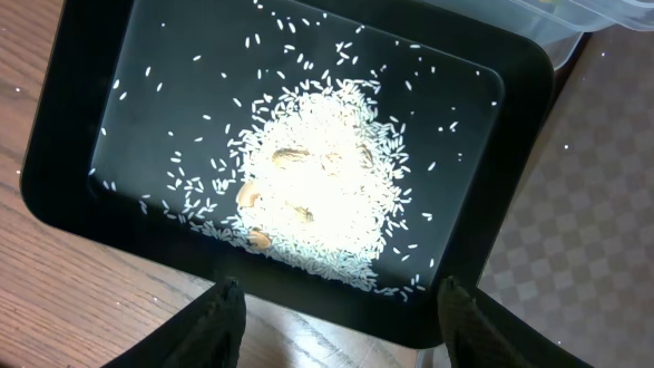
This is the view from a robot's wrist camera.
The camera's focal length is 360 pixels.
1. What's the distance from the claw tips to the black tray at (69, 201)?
8.6 in
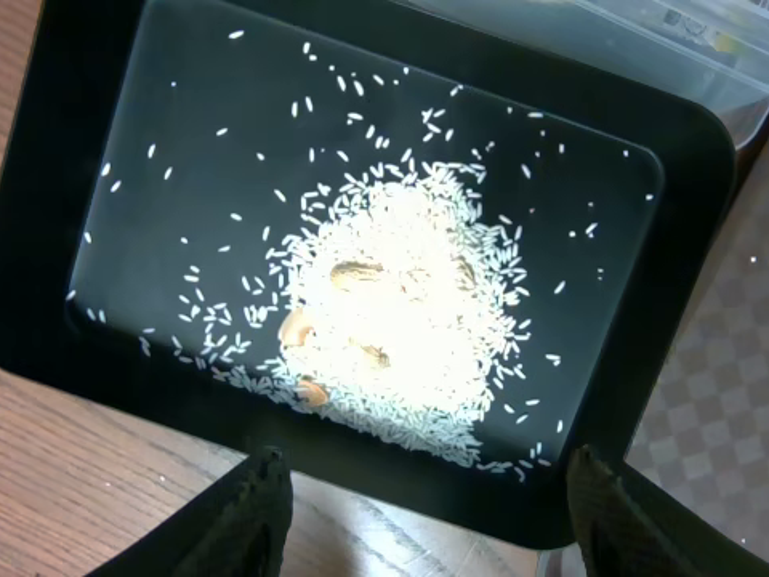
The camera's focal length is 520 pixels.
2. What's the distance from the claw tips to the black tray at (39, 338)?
8.6 in
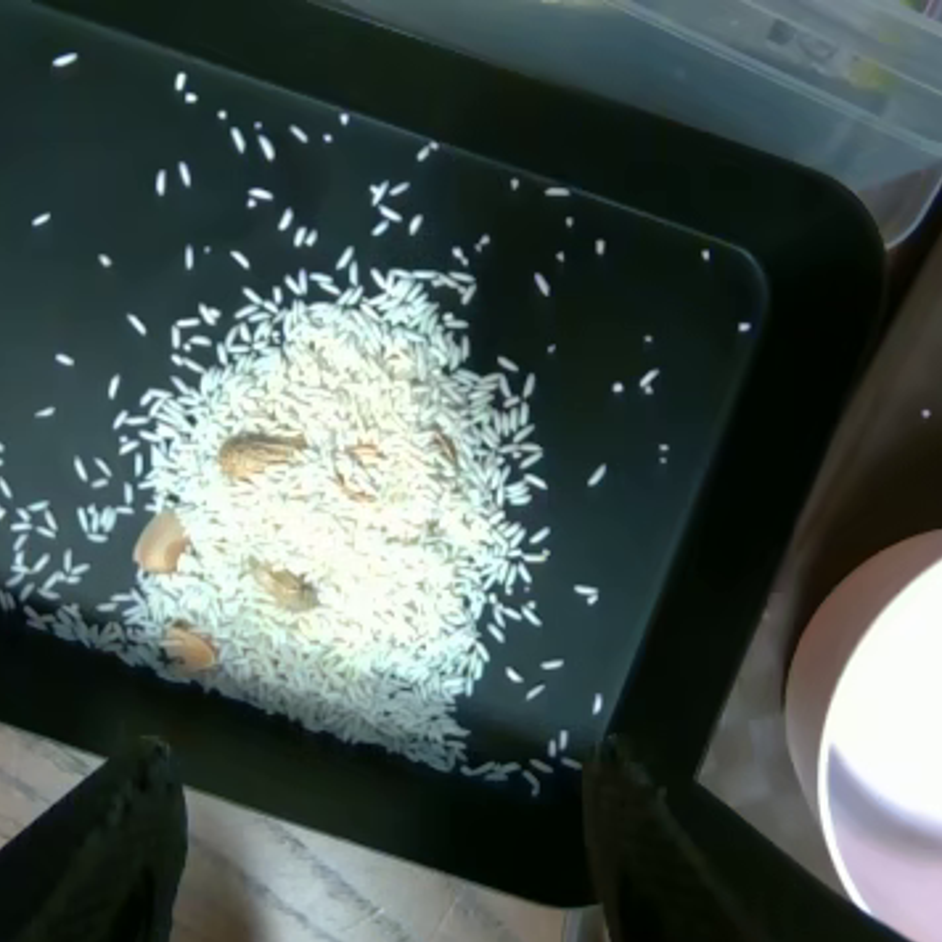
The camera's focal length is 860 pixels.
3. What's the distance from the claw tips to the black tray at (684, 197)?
7.2 in
